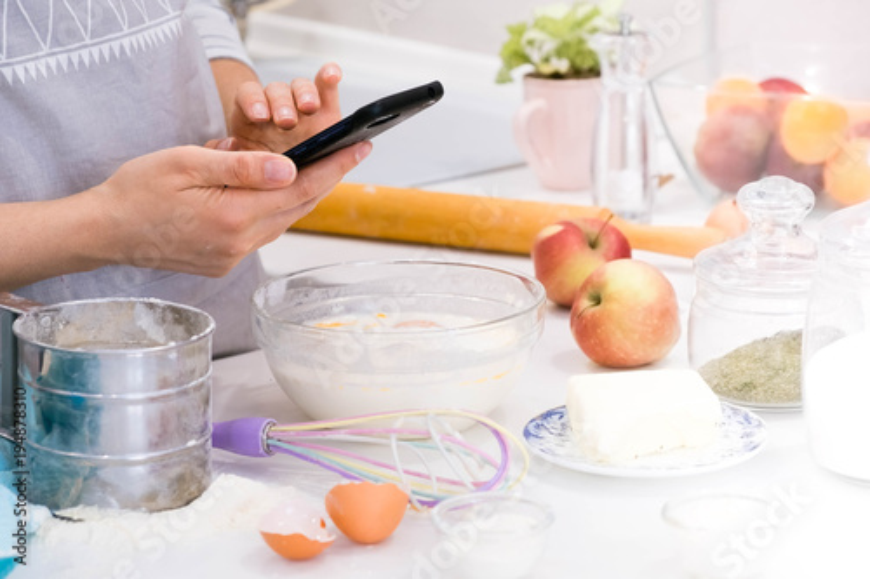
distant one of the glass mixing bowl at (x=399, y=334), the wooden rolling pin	wooden rolling pin
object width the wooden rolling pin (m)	0.05
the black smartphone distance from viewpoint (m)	1.27
